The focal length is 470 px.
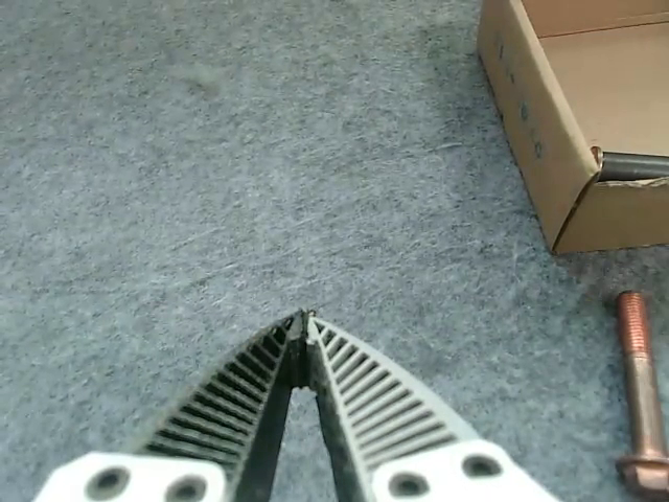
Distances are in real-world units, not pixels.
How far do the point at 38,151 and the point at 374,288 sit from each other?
0.23m

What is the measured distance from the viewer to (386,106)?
0.27 metres

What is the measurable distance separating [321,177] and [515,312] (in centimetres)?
11.6

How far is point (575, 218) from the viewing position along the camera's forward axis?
0.18 metres

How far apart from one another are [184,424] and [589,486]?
13.8 cm

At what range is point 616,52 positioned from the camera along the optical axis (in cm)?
26.5

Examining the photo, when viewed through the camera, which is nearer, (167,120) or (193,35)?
(167,120)

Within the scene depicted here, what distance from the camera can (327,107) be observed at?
0.910 feet

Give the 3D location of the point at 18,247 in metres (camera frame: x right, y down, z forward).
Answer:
(-0.166, -0.002, 0.249)

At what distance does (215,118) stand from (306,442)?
0.20 metres

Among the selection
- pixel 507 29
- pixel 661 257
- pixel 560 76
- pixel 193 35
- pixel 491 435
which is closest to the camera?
pixel 491 435

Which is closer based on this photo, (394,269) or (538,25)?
(394,269)

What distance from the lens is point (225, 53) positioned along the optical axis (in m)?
0.32

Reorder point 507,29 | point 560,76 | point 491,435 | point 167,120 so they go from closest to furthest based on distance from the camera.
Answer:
point 491,435 < point 507,29 < point 560,76 < point 167,120

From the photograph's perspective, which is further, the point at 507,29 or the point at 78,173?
the point at 78,173

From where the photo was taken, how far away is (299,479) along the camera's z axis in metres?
0.17

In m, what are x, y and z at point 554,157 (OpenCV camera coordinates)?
(0.088, -0.037, 0.189)

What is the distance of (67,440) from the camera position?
187 mm

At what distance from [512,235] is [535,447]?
0.09 meters

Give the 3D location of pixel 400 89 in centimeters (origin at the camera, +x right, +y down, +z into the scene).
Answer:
(3.9, -9.4, 27.7)

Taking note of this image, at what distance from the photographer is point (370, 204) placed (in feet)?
0.76

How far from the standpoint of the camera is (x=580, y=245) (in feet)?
0.65
